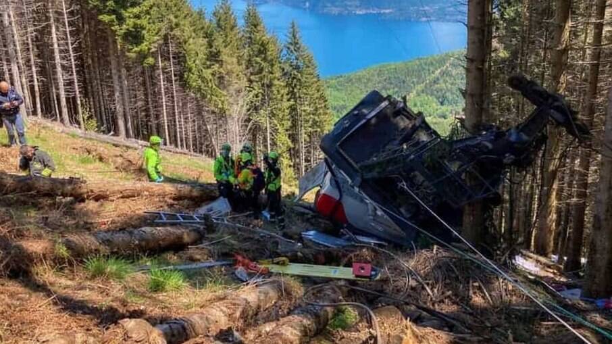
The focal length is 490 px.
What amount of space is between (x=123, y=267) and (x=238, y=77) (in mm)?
42591

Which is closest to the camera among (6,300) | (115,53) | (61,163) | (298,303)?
(6,300)

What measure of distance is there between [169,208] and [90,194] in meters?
1.54

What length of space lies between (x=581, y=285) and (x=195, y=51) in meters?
40.3

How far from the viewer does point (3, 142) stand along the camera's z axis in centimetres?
1470

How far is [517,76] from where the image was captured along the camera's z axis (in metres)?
7.63

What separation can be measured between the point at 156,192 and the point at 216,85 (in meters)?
37.0

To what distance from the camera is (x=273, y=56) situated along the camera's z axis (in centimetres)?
4788

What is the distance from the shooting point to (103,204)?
928 cm

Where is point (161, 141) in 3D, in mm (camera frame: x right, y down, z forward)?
(-3546, -744, 12055)

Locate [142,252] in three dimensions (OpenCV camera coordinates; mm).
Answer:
(-2205, 1082, 6633)

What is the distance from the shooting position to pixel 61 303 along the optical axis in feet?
15.0

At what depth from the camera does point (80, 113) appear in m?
35.3

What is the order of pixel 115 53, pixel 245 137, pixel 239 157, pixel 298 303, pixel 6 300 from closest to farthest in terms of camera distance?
pixel 6 300 < pixel 298 303 < pixel 239 157 < pixel 115 53 < pixel 245 137

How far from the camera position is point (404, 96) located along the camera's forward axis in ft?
31.2

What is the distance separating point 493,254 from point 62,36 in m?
37.2

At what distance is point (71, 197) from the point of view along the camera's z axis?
29.8 feet

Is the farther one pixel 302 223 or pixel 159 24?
pixel 159 24

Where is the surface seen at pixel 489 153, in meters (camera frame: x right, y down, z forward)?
(2.88, -0.30, 7.73)

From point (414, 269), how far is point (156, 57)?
1574 inches

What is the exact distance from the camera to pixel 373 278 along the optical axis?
261 inches

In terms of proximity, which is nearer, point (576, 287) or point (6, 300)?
point (6, 300)

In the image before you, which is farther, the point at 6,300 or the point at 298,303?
the point at 298,303
